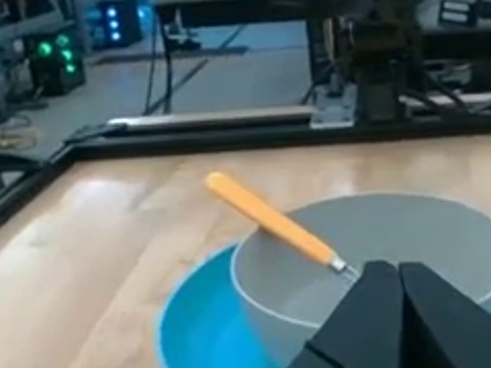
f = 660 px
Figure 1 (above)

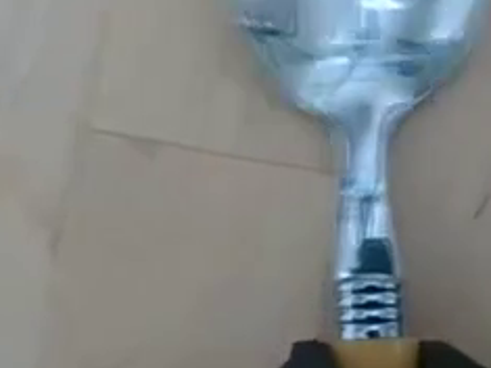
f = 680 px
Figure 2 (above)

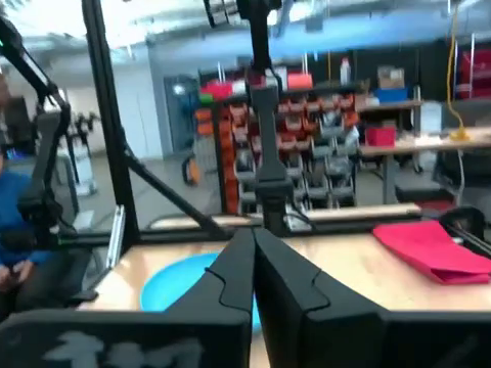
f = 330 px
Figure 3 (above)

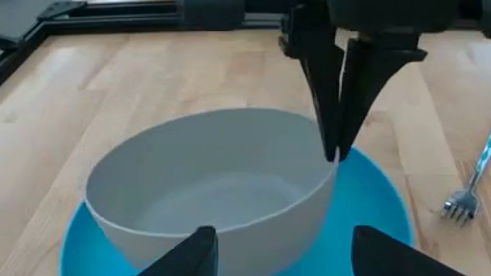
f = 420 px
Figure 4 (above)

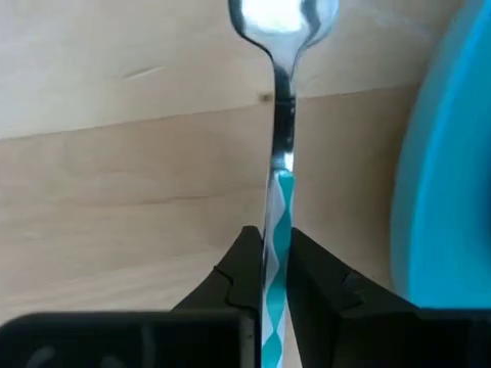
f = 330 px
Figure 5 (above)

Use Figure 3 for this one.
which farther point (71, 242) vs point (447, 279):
point (71, 242)
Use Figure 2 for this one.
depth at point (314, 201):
4.3 in
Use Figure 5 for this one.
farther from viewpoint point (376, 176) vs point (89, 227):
point (376, 176)
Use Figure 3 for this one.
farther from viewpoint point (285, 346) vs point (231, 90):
point (231, 90)
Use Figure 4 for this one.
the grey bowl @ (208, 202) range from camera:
13.1 in
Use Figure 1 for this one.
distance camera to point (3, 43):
194.3 in
